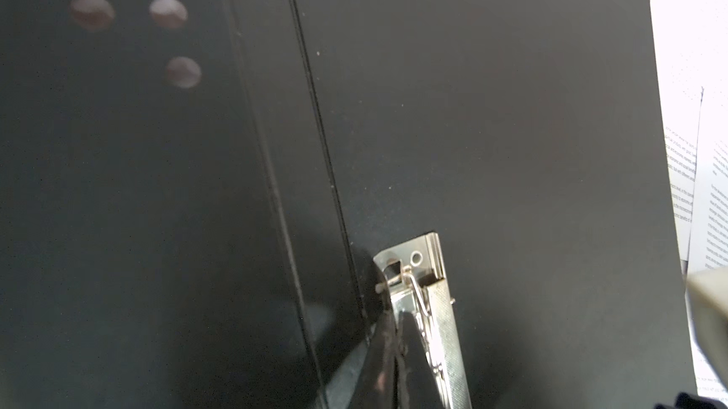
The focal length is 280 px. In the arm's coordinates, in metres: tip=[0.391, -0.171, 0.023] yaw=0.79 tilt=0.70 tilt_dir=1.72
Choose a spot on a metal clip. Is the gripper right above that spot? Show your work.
Metal clip: at (410, 262)
Where the gripper would land: (388, 325)
Offset right in the picture ≈ 0.009 m
Offset up in the picture ≈ 0.019 m
Picture right, in the arm's axes = (cos(yaw), sin(yaw)) = (cos(0.79), sin(0.79)) = (0.704, 0.710)
Picture up, in the arm's axes = (-sin(yaw), cos(yaw)) = (-0.710, 0.704)
Move = offset right × picture right + offset up × picture up = 0.009 × (0.704, 0.710) + 0.019 × (-0.710, 0.704) = (-0.007, 0.020) m
Goal = tip + move = (0.391, -0.171) + (-0.007, 0.020) = (0.384, -0.151) m
Distance to move = √((-0.007)² + 0.020²) = 0.021 m
Lined up (within 0.02 m)? 0.021 ≥ 0.02, so no
